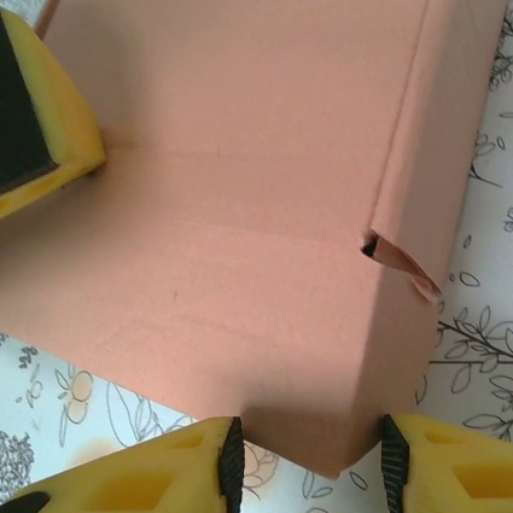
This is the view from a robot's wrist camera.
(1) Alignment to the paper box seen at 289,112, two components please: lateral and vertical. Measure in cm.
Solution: left 0.5cm / up 5.7cm
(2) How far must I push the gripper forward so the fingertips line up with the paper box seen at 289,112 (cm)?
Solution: 3.6cm
